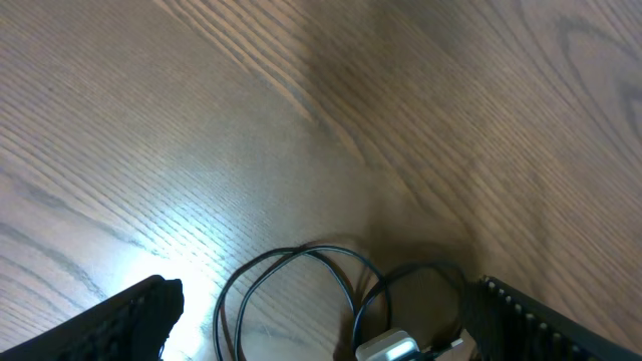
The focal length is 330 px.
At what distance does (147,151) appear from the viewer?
0.293 meters

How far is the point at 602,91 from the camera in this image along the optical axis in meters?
0.365

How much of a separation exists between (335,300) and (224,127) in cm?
20.3

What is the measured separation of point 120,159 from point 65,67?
0.089 metres

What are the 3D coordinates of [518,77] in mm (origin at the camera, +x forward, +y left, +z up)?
(347, -209, 111)

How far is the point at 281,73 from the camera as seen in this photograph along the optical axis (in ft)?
1.006

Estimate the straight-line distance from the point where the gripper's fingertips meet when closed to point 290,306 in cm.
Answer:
24.9

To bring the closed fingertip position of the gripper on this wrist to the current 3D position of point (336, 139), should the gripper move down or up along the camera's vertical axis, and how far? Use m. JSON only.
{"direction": "up", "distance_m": 0.074}

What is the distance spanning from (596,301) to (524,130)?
22.9cm

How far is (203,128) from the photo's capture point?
0.980 ft

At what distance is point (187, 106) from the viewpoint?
0.295m

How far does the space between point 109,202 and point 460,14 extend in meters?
0.385

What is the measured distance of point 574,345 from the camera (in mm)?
61

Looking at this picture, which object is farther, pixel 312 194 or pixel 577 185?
pixel 577 185

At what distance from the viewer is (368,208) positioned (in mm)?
330

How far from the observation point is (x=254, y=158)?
0.308m

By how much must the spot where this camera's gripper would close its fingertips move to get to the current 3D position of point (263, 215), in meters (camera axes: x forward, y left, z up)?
(0.218, 0.057, 0.001)

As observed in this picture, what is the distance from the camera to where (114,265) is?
29.5 cm

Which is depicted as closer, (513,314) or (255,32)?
(513,314)

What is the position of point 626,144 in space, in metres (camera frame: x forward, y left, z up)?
(0.376, -0.353, 0.042)

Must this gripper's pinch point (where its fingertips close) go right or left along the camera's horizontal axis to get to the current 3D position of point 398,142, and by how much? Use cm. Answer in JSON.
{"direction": "right", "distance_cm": 7.7}

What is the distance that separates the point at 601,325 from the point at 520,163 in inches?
9.08

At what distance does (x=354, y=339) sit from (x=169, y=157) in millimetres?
256

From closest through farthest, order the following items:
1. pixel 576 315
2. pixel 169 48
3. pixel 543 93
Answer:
pixel 169 48
pixel 543 93
pixel 576 315

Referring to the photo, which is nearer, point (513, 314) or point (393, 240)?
point (513, 314)

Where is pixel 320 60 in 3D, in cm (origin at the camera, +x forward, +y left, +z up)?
(31.2, 0.3, 11.5)

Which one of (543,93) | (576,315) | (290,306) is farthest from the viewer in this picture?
(576,315)
